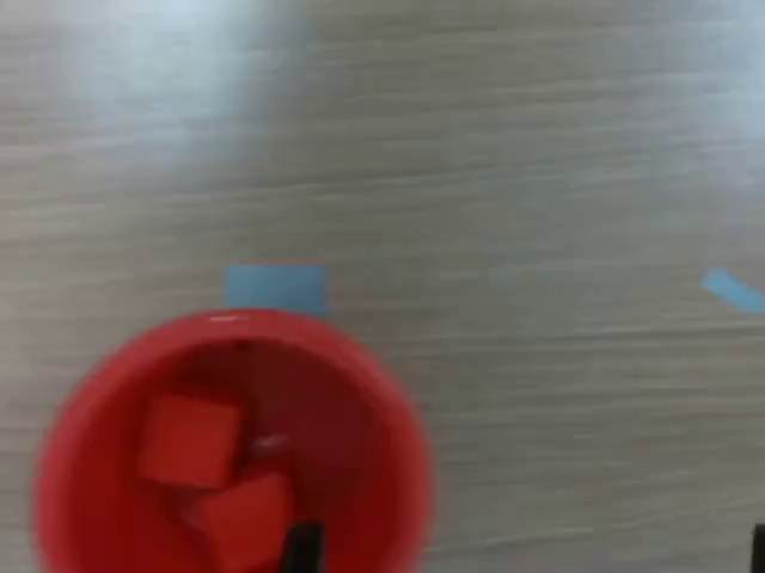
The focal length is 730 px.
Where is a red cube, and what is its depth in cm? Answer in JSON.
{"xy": [189, 444], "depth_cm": 21.8}
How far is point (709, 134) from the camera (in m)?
0.253
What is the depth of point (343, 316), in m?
0.250
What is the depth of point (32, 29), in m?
0.234
